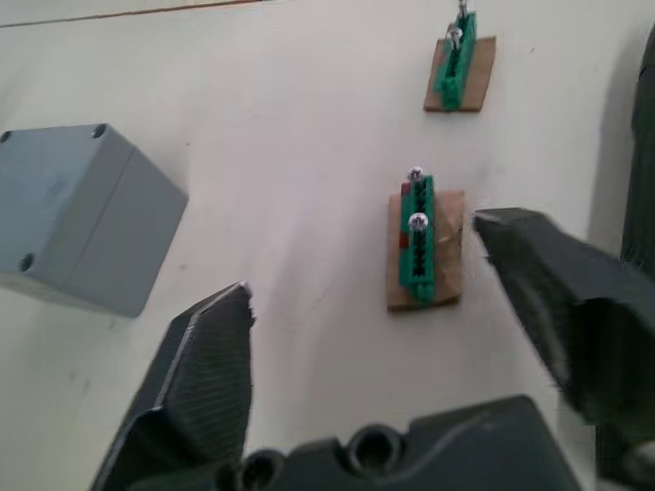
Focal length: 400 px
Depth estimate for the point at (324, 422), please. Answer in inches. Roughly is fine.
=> Roughly 5 inches
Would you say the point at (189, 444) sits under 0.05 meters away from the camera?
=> No
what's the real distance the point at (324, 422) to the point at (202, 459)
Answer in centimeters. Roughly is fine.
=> Roughly 7 centimeters
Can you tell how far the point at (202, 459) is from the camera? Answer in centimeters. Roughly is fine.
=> Roughly 7 centimeters
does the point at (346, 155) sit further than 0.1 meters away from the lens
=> Yes
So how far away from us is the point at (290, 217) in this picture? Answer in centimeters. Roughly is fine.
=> Roughly 17 centimeters
